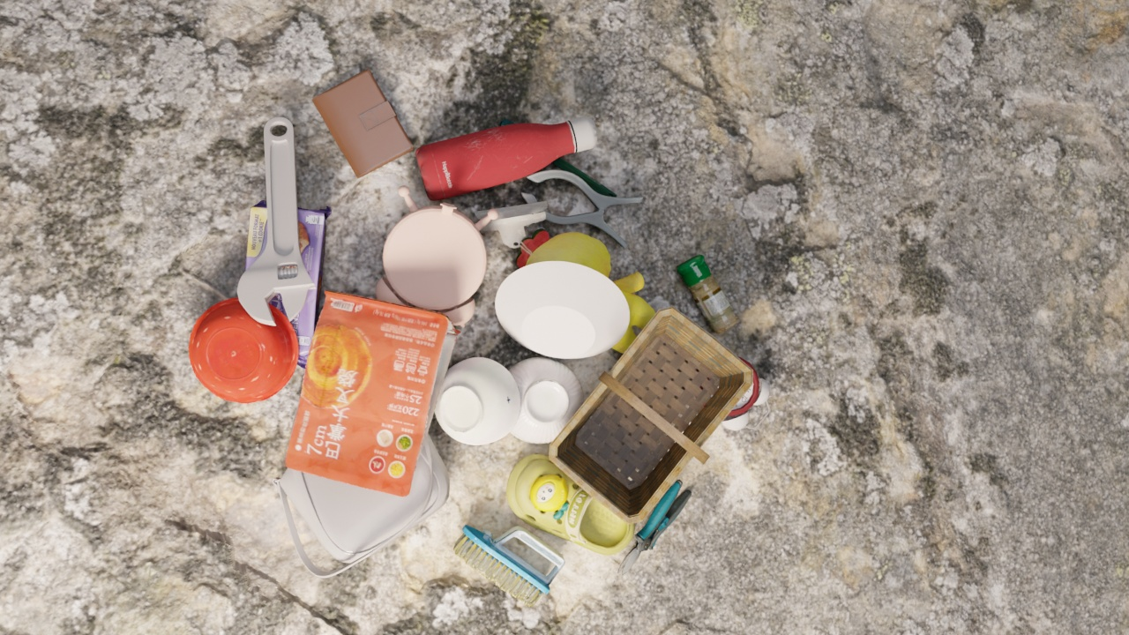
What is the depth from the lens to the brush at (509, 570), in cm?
105.2
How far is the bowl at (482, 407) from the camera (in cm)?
102.7
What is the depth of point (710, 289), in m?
1.109
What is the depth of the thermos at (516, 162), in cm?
106.5
